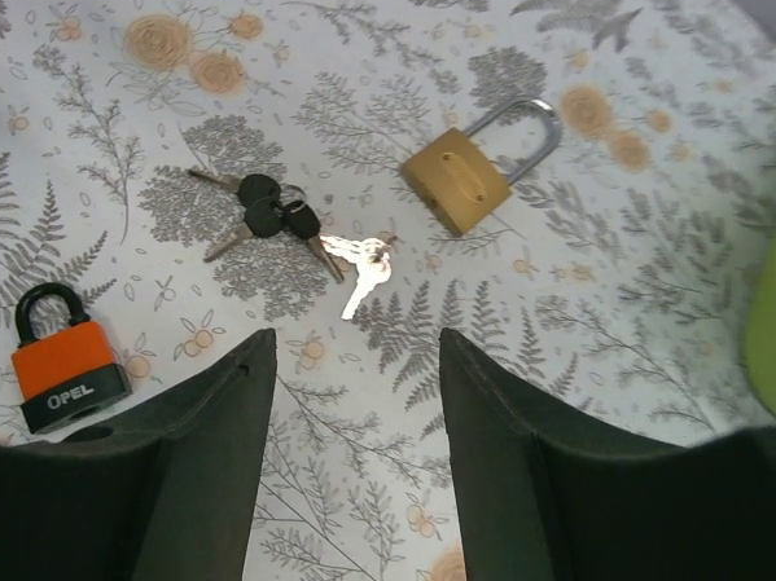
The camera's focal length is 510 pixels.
**Question:** If the orange padlock located at (x=69, y=374) is struck on the side facing toward the brass padlock located at (x=455, y=179), which way does it get knocked from the camera's view, right or left?
**Answer:** left

**Question:** To drag a cursor across this photo from the orange padlock located at (x=69, y=374) to the brass padlock located at (x=455, y=179), which way would you move the mouse, left or right?
**Answer:** right

**Question:** In pixel coordinates where y counts downward from the top row, which of the black-headed key located at (x=253, y=186) or the orange padlock located at (x=69, y=374) has the larger y value?
**Answer:** the orange padlock

